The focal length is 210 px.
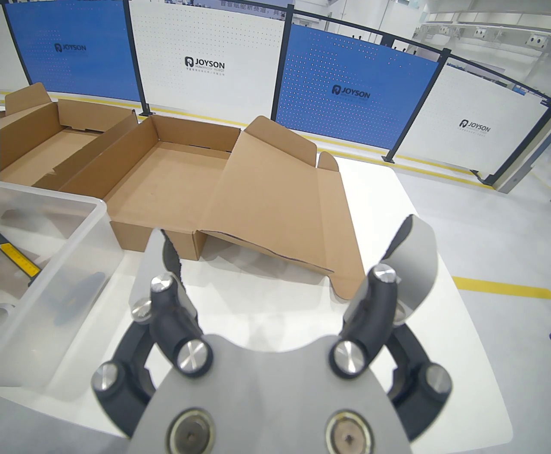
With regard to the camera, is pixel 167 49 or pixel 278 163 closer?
pixel 278 163

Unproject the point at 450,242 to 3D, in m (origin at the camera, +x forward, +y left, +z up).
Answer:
(1.555, -1.380, -0.183)

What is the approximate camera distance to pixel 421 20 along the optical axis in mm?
2277

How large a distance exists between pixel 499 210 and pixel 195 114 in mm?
3526

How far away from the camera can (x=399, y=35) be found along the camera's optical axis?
230.5cm

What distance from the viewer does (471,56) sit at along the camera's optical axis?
223.4 cm

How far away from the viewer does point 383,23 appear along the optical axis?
2249 mm

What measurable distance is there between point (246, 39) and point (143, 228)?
7.567 ft

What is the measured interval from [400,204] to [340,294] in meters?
0.318

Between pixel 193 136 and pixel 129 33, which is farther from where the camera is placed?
pixel 129 33

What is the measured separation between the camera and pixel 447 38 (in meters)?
2.274

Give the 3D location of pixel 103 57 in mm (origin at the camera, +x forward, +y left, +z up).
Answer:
(2000, 1815, 1715)

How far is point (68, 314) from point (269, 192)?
309 millimetres

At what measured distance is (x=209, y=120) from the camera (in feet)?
7.951

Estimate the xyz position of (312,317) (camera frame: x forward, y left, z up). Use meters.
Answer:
(0.277, -0.052, -0.134)

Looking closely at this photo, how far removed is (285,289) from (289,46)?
2.310 metres

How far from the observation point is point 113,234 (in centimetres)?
27.2

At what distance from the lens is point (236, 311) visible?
267 mm

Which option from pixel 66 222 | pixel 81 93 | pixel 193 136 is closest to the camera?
pixel 66 222

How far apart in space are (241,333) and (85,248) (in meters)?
0.202

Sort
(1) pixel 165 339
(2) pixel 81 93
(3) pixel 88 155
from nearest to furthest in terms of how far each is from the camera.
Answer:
1. (1) pixel 165 339
2. (3) pixel 88 155
3. (2) pixel 81 93

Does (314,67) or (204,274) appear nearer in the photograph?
(204,274)

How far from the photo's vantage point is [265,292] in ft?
0.953
